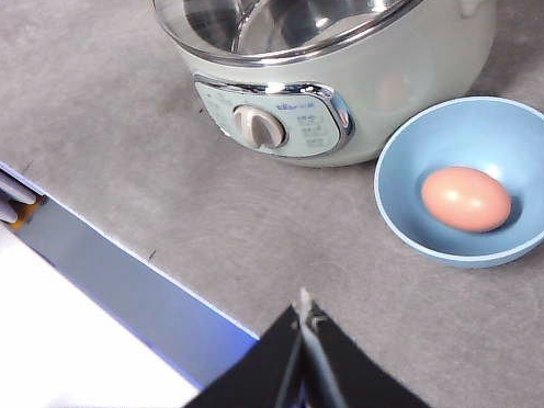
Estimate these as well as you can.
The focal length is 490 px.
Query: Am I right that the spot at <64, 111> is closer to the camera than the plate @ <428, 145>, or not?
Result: no
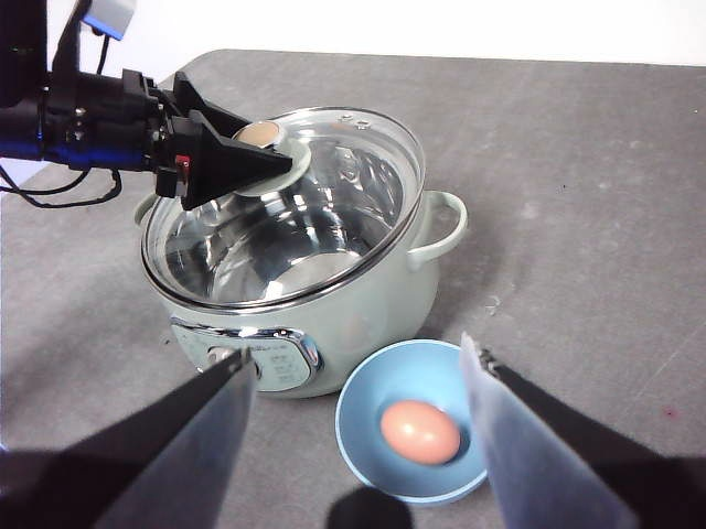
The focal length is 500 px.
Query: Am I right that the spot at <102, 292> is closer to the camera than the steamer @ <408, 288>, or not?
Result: no
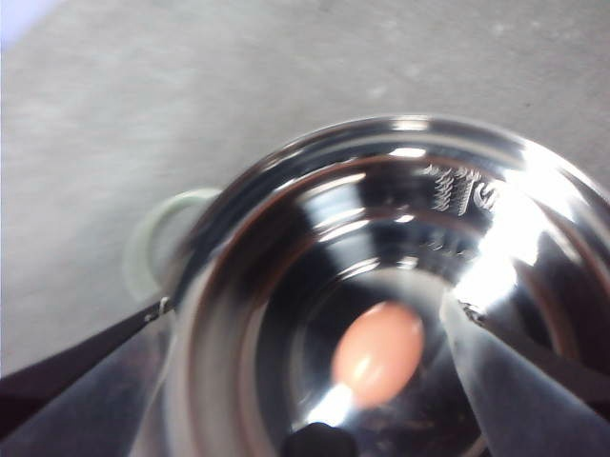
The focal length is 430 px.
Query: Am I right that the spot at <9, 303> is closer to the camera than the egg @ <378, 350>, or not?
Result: no
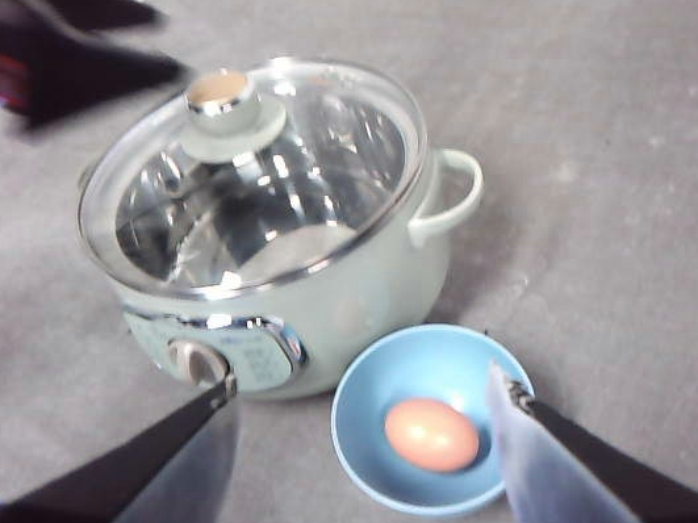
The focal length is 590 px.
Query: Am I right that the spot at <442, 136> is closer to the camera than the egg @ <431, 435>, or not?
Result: no
